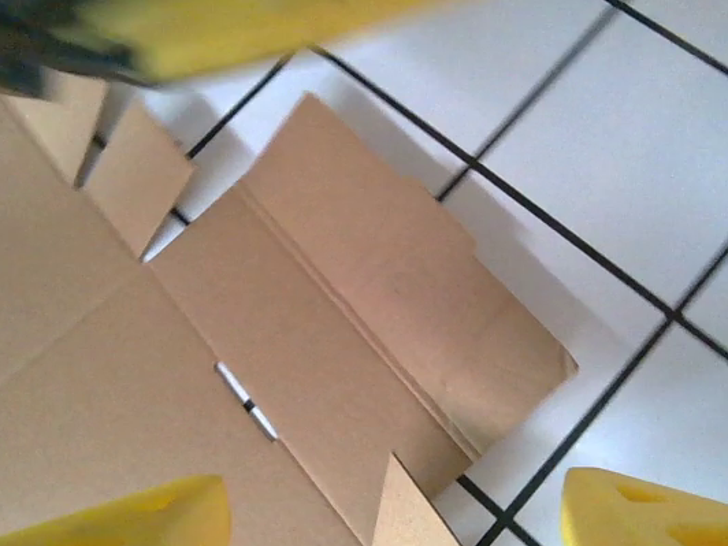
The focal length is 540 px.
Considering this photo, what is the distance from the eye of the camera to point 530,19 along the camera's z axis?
245 millimetres

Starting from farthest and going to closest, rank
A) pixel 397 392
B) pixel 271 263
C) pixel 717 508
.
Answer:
pixel 271 263 > pixel 397 392 > pixel 717 508

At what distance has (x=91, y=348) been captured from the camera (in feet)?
0.75

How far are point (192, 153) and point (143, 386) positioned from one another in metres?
0.10

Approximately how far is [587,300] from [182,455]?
0.17 metres

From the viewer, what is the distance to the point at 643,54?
23.3 centimetres

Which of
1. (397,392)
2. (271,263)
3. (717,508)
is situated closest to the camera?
(717,508)

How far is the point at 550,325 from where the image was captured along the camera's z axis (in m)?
0.21

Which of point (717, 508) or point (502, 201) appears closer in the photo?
point (717, 508)

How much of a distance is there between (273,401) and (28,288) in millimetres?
123

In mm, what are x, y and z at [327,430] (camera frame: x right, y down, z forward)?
(-14, 61, 206)

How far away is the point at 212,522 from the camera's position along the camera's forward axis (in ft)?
0.28

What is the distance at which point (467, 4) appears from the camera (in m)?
0.25

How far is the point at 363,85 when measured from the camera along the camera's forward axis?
0.25m

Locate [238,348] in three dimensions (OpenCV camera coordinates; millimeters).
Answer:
(-51, 31, 220)

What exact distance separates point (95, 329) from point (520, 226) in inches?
7.21

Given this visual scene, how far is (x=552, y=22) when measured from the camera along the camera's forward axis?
0.24 m

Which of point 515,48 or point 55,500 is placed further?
point 515,48

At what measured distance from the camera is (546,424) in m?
0.20

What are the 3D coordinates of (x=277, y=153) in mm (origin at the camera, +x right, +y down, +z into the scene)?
(-38, -52, 243)

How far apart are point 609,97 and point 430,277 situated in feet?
0.36

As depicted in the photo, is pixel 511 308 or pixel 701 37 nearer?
pixel 511 308

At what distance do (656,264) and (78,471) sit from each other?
0.798 feet
